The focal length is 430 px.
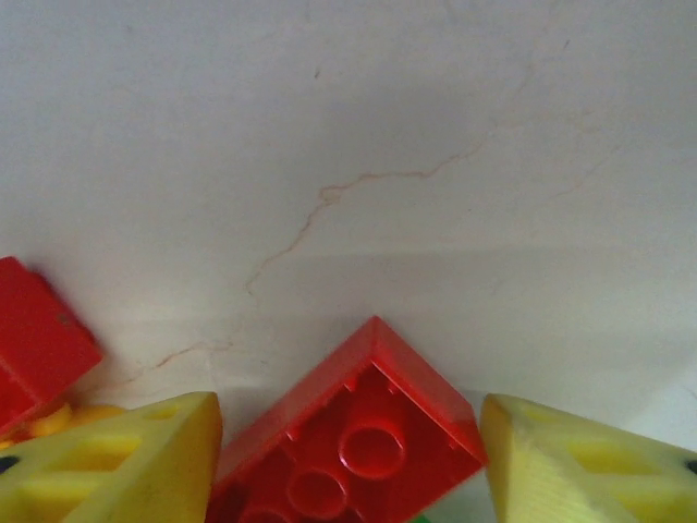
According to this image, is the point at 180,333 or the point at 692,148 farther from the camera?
the point at 180,333

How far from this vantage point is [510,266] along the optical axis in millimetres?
92

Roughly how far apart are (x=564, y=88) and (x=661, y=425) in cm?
8.0

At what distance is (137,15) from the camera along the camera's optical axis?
0.280 ft

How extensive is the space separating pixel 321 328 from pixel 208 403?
0.029 m

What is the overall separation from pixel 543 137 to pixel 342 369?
0.061 m

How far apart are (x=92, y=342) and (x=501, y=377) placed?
0.323ft

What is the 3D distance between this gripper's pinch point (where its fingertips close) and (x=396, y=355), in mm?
19

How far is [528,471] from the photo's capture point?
72 mm

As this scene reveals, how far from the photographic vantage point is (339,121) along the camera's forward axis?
0.087 meters

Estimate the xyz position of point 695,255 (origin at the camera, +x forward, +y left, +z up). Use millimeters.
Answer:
(88, -72, 1)

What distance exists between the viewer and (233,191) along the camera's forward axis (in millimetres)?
93

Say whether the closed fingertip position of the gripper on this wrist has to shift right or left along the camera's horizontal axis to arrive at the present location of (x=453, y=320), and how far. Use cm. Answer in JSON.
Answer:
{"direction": "right", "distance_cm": 2.3}

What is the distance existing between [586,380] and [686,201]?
0.143 feet

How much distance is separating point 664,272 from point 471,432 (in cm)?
5.3

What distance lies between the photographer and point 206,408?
0.278ft

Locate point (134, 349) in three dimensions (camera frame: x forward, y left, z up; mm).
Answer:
(107, 53, -22)

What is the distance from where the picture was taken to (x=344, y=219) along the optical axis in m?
0.093

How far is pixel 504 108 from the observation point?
0.274 feet

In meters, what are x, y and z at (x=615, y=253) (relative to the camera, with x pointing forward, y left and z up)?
(0.089, -0.057, 0.002)

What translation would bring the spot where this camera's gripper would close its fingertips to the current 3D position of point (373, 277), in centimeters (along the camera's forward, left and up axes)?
(0.2, -0.5, 3.0)

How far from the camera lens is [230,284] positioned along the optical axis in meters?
0.100

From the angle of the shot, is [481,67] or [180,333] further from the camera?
[180,333]
